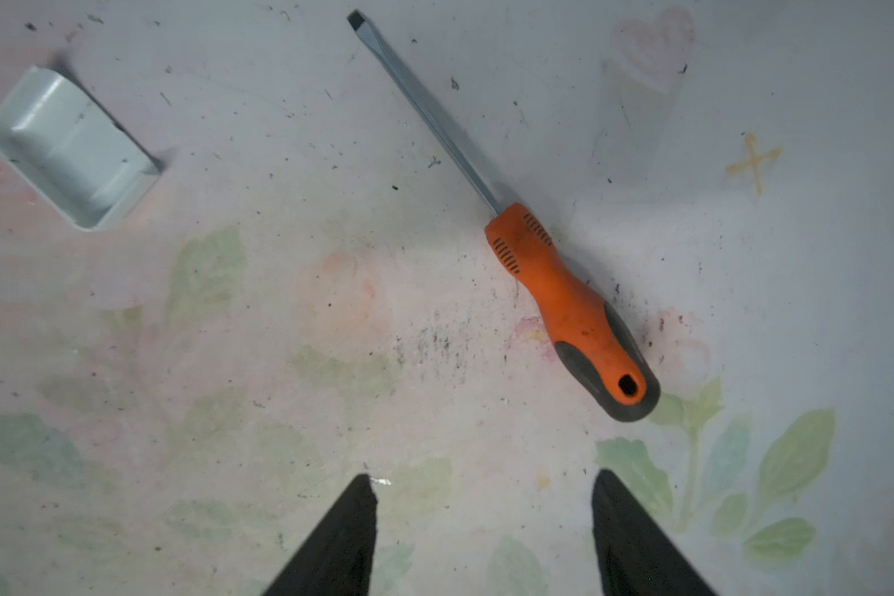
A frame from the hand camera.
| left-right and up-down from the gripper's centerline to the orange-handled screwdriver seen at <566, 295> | 38 mm to the right, 10 mm up |
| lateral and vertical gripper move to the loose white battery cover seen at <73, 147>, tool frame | 171 mm to the left, 60 mm up |
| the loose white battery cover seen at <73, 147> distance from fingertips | 211 mm |
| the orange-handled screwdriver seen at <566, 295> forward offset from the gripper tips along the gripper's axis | 76 mm |
